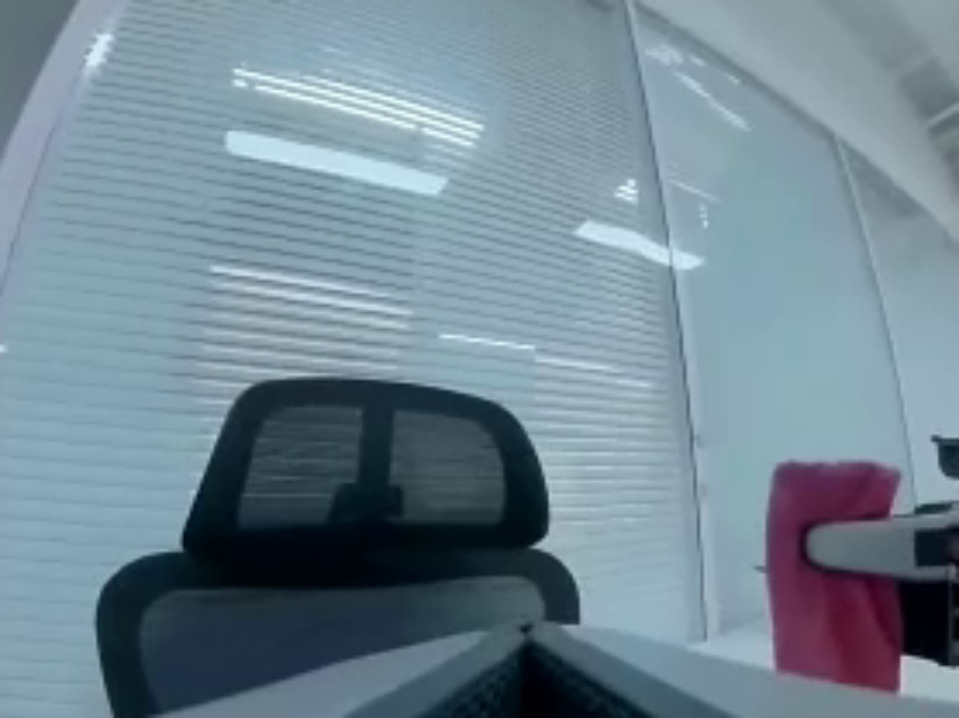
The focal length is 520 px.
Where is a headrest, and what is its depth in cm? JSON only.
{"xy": [319, 464], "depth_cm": 47.9}
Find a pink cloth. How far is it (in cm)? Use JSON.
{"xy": [839, 629], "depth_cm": 23.2}
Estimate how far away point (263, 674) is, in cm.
45.1
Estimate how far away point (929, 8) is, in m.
1.980
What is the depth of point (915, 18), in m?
2.066
